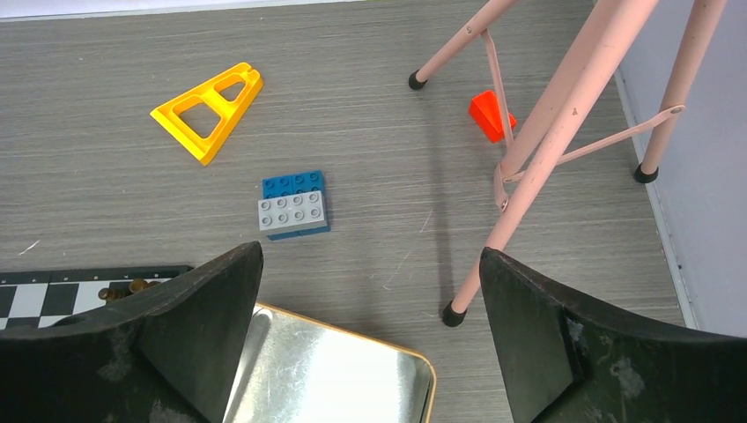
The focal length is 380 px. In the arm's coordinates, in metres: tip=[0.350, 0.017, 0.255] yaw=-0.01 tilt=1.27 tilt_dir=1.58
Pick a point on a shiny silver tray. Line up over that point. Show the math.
Shiny silver tray: at (320, 374)
Going straight down, the gripper lands at: (388, 322)
Gap right in the picture ≈ -0.064 m
Gap up in the picture ≈ -0.048 m
Picture right, in the arm's axes = (cos(yaw), sin(yaw)) = (cos(-0.01), sin(-0.01)) = (1.000, -0.010)
Picture up, in the arm's axes = (-sin(yaw), cos(yaw)) = (0.010, 1.000)
Move = gap right · picture right + gap up · picture up = -0.064 · (1.000, -0.010) + (-0.048) · (0.010, 1.000) = (-0.064, -0.047) m
Target = tip + move = (0.350, 0.017) + (-0.064, -0.047) = (0.286, -0.030) m
Length of the move = √((-0.064)² + (-0.047)²) = 0.079 m
Lined up before moving (within 0.02 m)? 0.079 ≥ 0.02, so no
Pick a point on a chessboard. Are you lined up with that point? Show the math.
Chessboard: at (48, 295)
Going straight down, the gripper lands at: (388, 322)
Gap right in the picture ≈ -0.340 m
Gap up in the picture ≈ 0.022 m
Picture right, in the arm's axes = (cos(yaw), sin(yaw)) = (cos(-0.01), sin(-0.01)) = (1.000, -0.010)
Picture up, in the arm's axes = (-sin(yaw), cos(yaw)) = (0.010, 1.000)
Move = gap right · picture right + gap up · picture up = -0.340 · (1.000, -0.010) + 0.022 · (0.010, 1.000) = (-0.340, 0.025) m
Target = tip + move = (0.350, 0.017) + (-0.340, 0.025) = (0.010, 0.042) m
Length of the move = √((-0.340)² + 0.025²) = 0.341 m
Lined up (within 0.02 m)? 0.341 ≥ 0.02, so no
